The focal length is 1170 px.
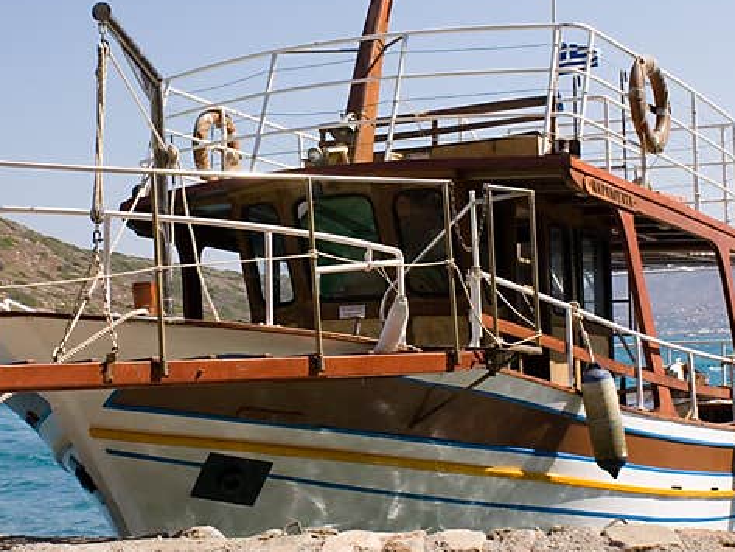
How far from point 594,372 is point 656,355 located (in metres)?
2.19

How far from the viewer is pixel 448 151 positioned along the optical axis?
35.1 feet

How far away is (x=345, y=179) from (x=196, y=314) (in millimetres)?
3740

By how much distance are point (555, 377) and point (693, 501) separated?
7.29ft

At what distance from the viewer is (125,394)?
799 cm

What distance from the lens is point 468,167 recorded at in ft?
30.5

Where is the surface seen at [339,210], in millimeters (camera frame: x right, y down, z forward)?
(-234, -540, 9742)

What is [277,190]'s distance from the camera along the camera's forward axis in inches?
385

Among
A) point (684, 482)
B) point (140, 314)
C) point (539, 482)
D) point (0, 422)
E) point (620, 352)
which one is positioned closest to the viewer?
point (140, 314)

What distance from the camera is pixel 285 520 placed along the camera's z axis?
8.17 metres

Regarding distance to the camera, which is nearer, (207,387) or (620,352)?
(207,387)

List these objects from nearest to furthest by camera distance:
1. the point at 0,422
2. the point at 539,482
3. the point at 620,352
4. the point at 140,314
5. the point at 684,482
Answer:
the point at 140,314
the point at 539,482
the point at 684,482
the point at 620,352
the point at 0,422

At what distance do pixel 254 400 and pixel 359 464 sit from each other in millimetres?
870

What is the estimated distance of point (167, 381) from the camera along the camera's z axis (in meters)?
6.76

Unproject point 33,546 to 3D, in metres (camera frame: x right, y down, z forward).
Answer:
(-2.14, 1.74, 7.39)

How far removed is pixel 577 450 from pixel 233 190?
350cm

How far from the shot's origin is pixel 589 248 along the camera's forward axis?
12.1 m

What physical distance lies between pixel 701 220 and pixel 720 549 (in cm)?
656

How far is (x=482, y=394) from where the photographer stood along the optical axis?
8387mm

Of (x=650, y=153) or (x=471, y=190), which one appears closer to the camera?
(x=471, y=190)

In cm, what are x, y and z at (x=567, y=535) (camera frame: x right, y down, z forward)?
(113, 147, 683)

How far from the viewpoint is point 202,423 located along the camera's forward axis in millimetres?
7965

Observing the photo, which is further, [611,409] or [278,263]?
[278,263]
